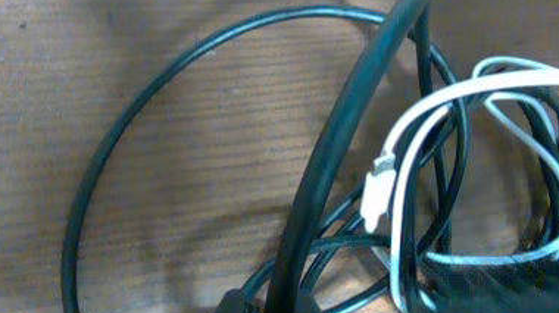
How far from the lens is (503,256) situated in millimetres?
210

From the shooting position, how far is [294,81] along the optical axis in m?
0.193

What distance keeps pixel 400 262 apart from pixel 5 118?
0.146 m

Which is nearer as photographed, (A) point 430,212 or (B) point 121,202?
(B) point 121,202

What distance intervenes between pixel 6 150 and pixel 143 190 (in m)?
0.046

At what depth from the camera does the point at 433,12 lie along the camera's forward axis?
8.81 inches

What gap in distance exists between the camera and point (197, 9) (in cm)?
18.4

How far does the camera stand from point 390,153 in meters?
0.183

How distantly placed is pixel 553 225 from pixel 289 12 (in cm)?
15.0

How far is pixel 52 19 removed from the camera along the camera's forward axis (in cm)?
16.5

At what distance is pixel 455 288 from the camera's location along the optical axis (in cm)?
12.4

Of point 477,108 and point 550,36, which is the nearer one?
point 477,108

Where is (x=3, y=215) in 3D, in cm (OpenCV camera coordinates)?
(-8.8, 1.9, 14.9)

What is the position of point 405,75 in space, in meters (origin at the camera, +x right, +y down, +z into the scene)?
(0.055, -0.036, 0.211)

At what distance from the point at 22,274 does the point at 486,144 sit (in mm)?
194

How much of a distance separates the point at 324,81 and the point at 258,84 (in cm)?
2.9

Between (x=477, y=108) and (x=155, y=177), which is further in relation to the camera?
(x=477, y=108)

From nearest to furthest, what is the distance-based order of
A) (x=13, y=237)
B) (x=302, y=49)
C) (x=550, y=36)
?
(x=13, y=237)
(x=302, y=49)
(x=550, y=36)

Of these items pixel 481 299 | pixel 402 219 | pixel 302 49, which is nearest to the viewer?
pixel 481 299

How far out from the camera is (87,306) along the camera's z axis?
0.501 ft

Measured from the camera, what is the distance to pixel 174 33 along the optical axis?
0.179 metres

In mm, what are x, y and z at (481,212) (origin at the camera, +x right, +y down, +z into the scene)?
(89, 24, 212)

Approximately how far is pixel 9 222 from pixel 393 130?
0.138 meters
